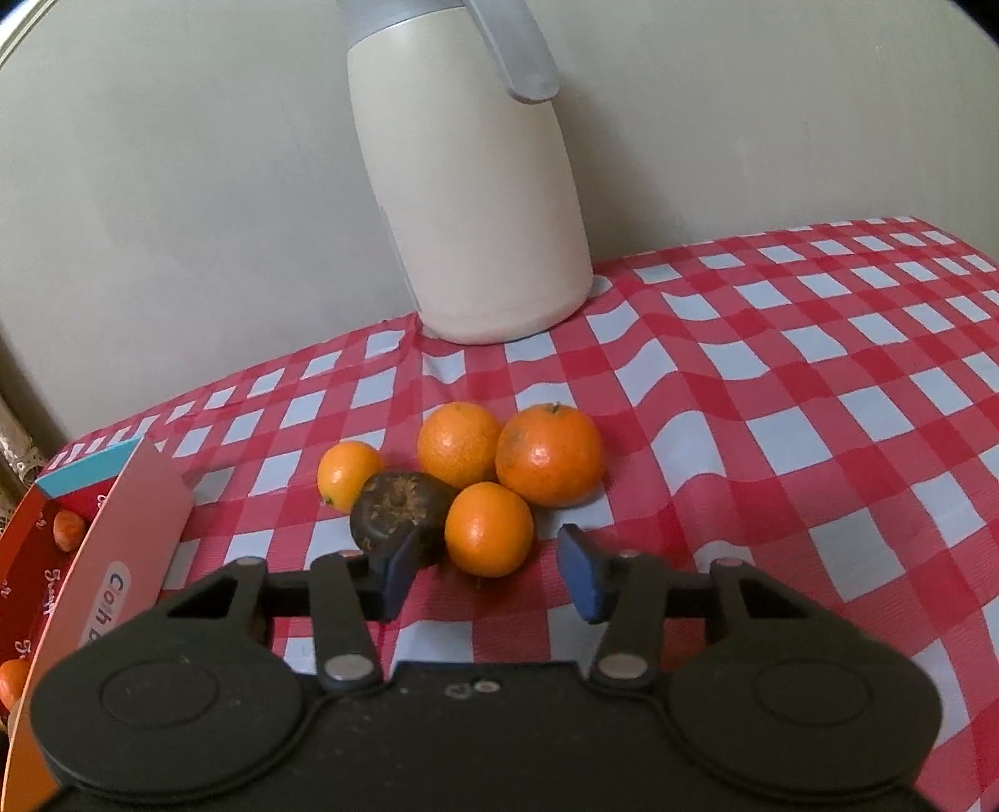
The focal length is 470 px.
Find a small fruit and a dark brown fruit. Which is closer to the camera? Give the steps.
Small fruit: pixel (491, 525), depth ≈ 15.1 cm
Dark brown fruit: pixel (397, 500), depth ≈ 17.5 cm
Depths: 15.1 < 17.5
Answer: small fruit
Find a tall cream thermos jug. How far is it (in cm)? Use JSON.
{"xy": [452, 83], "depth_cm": 19.4}
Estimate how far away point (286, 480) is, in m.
0.245
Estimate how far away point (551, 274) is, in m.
0.271
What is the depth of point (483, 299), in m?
0.272
